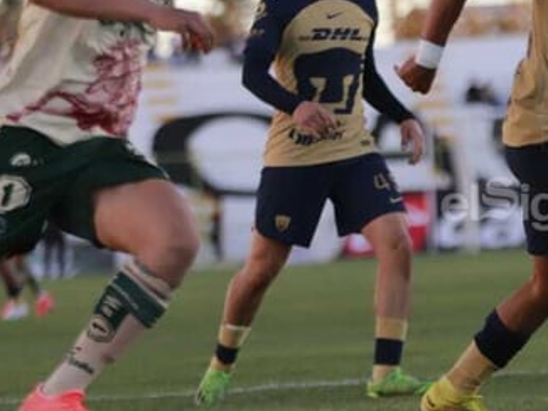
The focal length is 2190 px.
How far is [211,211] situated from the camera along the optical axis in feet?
116

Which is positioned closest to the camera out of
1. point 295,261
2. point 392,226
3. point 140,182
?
point 140,182

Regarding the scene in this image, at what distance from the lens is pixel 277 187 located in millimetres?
10975

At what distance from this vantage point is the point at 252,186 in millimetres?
38757

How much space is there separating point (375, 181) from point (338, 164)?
205 millimetres

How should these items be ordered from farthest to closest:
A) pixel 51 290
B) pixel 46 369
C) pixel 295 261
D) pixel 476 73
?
pixel 476 73 → pixel 295 261 → pixel 51 290 → pixel 46 369

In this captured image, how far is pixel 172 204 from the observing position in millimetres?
6874

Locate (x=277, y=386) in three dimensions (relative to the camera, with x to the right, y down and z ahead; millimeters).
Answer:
(20, 956, 11654)

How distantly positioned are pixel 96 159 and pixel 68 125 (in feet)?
0.45

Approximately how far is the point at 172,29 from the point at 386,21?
46484mm

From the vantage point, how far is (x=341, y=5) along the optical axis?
36.1ft

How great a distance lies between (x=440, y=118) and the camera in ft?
140

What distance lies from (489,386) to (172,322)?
8384 mm

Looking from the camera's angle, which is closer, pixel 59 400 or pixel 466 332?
pixel 59 400

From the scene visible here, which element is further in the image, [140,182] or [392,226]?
[392,226]

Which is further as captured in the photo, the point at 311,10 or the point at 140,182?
the point at 311,10

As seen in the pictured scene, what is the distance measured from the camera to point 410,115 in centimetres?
1085

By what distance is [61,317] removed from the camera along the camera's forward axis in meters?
20.6

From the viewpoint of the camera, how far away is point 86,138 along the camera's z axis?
6.93 metres

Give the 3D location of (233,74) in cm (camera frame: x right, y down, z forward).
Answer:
(-86, -278, 4676)

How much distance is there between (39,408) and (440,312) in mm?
12124

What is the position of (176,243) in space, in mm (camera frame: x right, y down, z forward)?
(-302, 117, 6840)

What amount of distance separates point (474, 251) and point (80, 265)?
20.1 ft
